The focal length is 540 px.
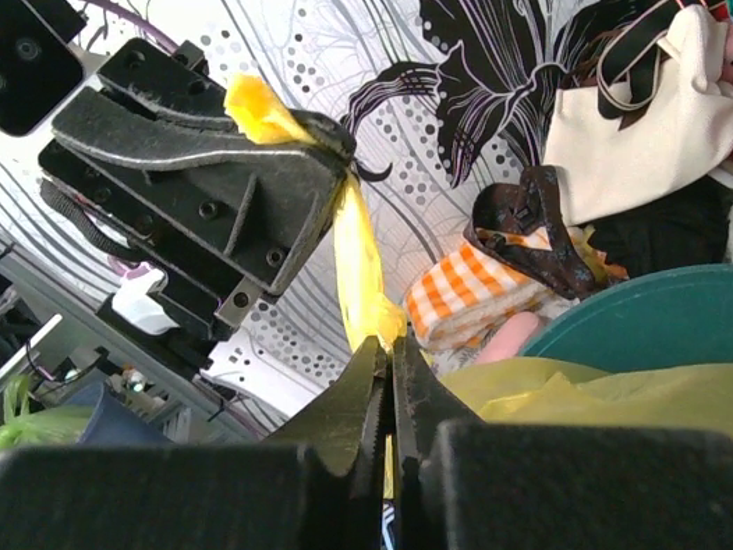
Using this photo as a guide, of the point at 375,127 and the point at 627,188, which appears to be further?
the point at 375,127

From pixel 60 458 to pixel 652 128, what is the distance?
74.7cm

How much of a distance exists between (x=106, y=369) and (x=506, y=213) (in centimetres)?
73.8

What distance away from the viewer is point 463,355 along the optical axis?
0.813 meters

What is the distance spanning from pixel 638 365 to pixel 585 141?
477 millimetres

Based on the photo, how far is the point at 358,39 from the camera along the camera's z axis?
2.366ft

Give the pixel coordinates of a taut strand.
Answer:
(357, 248)

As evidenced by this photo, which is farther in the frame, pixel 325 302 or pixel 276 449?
pixel 325 302

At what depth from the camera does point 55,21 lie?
180 millimetres

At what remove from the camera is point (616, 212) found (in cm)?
69.2

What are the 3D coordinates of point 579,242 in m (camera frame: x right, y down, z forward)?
(0.294, -0.044, 0.738)

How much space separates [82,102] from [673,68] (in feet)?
2.277

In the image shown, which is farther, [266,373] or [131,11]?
[131,11]

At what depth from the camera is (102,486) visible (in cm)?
3.3

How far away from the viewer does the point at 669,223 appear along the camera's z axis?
2.101ft

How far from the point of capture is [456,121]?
805 millimetres

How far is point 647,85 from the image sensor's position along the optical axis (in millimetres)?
690

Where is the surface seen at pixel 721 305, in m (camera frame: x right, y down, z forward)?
(0.223, 0.019, 0.329)
